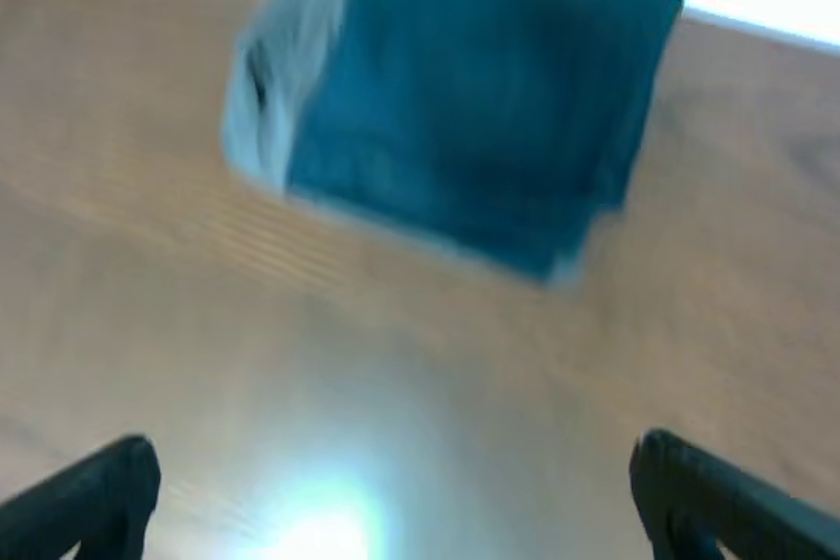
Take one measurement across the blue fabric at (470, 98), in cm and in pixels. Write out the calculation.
Real size ≈ 23.0 cm
Endpoints: (330, 58), (636, 147)
Apparent size = √((636 − 330)² + (147 − 58)²) = 319 px
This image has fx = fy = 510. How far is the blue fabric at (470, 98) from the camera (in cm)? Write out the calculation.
Depth = focal length × real size / apparent size = 510 × 23.0 / 319 = 36.8 cm
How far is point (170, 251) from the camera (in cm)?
43.3
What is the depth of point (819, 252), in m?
0.392
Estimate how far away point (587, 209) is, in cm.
37.9
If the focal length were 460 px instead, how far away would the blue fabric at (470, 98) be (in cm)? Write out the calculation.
Depth = focal length × real size / apparent size = 460 × 23.0 / 319 = 33.2 cm
